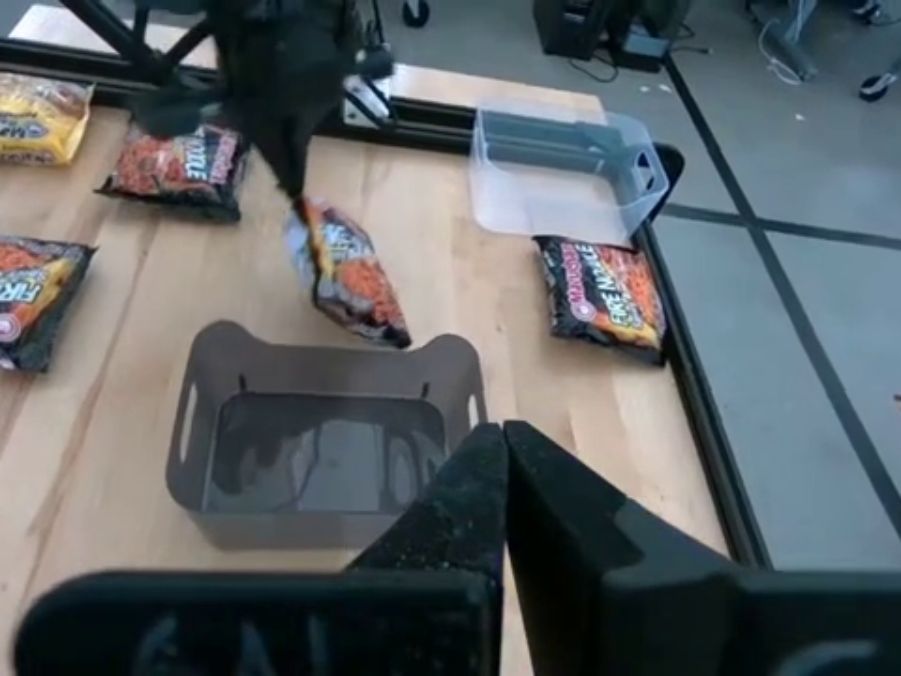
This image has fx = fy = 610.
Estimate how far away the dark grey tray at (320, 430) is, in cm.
45.4
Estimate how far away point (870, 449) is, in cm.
168.2
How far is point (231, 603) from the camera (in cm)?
3.4
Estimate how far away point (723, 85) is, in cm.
290.2
